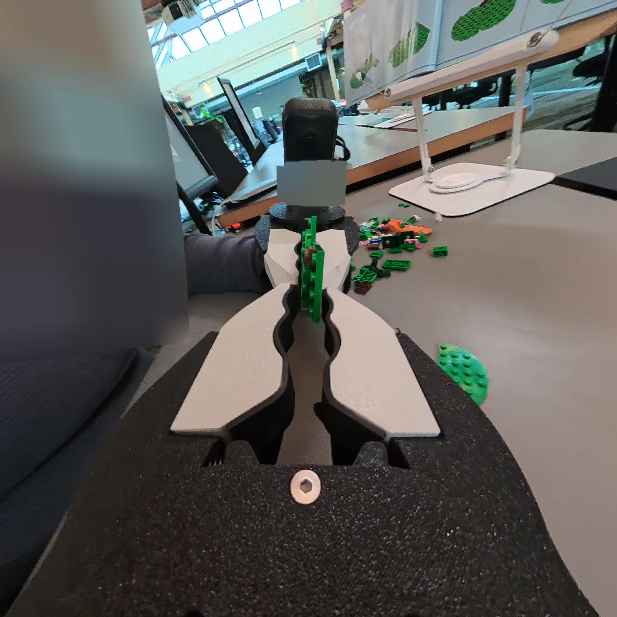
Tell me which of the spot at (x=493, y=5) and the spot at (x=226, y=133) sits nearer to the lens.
The spot at (x=493, y=5)

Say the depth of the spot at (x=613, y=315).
About 192 mm

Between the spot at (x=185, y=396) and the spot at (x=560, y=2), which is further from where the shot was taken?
The spot at (x=560, y=2)

